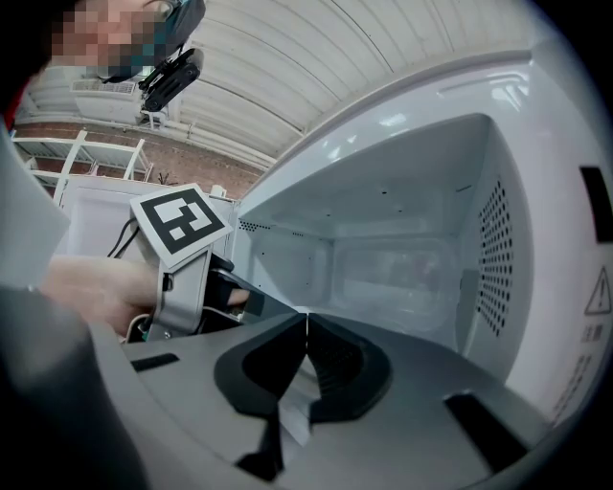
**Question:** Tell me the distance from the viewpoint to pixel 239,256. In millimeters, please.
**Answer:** 220 millimeters

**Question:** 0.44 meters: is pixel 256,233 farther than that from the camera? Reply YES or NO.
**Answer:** NO

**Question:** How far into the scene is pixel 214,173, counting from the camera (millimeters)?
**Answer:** 1907 millimeters

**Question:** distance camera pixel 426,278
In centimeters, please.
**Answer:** 20.4 centimeters

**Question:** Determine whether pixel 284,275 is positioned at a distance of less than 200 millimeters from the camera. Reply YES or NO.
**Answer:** NO

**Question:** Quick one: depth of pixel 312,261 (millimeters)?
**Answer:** 327 millimeters

